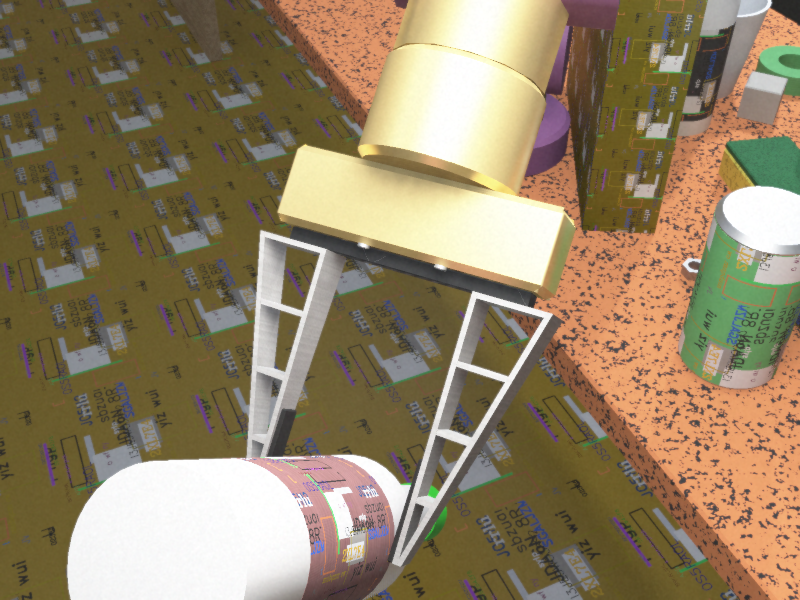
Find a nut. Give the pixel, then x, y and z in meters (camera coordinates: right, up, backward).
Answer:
(690,268), at (0.217, 0.024, -0.696)

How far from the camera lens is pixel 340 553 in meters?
0.312

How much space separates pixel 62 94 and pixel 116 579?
102.06 inches

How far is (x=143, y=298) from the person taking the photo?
1979mm

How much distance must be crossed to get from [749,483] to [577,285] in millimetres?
197

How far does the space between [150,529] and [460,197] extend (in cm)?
16.8

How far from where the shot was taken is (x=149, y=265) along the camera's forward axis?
2.060 metres

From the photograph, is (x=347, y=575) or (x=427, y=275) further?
(x=427, y=275)

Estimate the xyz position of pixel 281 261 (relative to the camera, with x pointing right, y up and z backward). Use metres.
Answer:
(-0.051, 0.017, -0.403)

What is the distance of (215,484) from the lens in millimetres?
263

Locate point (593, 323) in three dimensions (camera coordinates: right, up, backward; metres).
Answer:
(0.138, -0.017, -0.664)

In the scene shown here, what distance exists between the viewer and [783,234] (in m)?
0.542

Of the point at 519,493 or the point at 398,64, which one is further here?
the point at 519,493

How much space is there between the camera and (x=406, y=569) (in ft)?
4.896

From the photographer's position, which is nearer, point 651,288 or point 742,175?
point 651,288

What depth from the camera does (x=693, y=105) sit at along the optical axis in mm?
827

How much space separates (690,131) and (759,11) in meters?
0.121

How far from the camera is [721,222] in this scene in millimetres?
555

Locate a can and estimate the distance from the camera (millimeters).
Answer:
[745, 290], 558 millimeters
